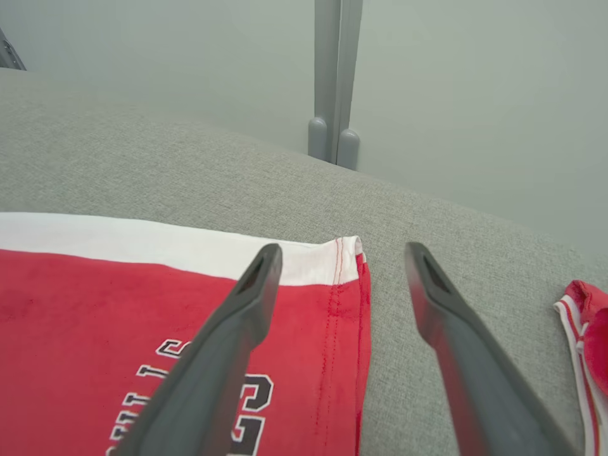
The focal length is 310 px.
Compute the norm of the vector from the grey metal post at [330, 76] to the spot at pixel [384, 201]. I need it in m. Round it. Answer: 0.35
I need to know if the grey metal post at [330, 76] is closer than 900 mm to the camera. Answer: yep
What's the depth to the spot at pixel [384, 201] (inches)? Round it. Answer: 11
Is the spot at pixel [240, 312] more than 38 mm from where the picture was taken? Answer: yep
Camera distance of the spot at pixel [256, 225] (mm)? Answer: 237
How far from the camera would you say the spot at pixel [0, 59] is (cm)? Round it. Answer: 97
